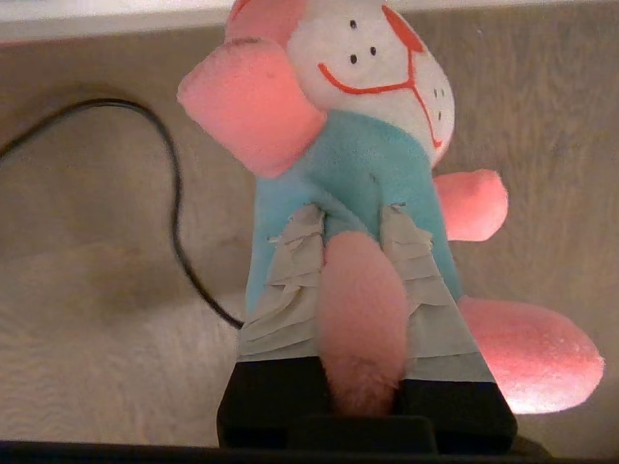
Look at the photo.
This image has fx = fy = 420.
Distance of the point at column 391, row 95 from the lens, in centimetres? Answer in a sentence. The point at column 391, row 95 lies at roughly 13 centimetres from the camera.
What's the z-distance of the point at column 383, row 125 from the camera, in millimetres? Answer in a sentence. Measured from the camera, the point at column 383, row 125 is 130 millimetres away.
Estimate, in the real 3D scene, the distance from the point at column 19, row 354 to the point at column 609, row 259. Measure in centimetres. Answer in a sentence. The point at column 19, row 354 and the point at column 609, row 259 are 106 centimetres apart.
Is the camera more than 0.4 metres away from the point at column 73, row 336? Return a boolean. true
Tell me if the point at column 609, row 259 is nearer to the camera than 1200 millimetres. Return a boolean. true
